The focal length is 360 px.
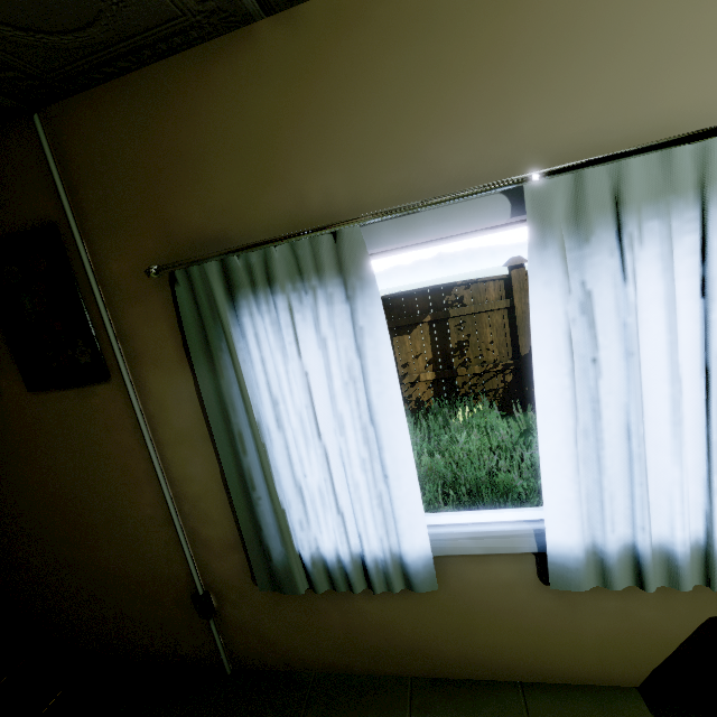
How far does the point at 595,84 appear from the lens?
107cm

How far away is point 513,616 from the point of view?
61.7 inches

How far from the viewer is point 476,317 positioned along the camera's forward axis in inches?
233

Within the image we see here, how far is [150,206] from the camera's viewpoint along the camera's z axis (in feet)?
4.67

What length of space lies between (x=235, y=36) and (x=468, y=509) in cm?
388

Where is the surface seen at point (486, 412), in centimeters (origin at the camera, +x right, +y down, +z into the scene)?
(207, 88, 579)

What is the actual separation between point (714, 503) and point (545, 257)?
1.04 m

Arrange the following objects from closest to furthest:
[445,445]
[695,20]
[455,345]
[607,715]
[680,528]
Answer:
[695,20]
[680,528]
[607,715]
[445,445]
[455,345]

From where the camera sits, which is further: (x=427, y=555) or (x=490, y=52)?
(x=427, y=555)

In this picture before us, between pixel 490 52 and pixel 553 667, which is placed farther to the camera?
pixel 553 667

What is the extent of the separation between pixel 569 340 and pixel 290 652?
6.64ft

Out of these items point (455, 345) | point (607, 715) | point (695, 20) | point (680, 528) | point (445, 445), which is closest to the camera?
point (695, 20)

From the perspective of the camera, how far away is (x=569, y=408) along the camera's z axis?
1249mm

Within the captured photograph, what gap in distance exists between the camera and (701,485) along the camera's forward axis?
125cm

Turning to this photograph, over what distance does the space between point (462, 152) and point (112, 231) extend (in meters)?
1.40

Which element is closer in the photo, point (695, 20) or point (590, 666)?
point (695, 20)

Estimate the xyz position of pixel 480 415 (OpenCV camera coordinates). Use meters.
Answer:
(2.02, 0.94, 5.96)

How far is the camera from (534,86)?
43.3 inches

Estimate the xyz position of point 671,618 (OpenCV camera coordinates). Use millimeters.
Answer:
(1252, 1042, 1434)

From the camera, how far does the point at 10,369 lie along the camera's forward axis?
176 cm

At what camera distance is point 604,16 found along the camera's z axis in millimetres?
1031

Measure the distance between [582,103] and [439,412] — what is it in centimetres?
564

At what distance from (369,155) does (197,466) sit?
4.97 ft
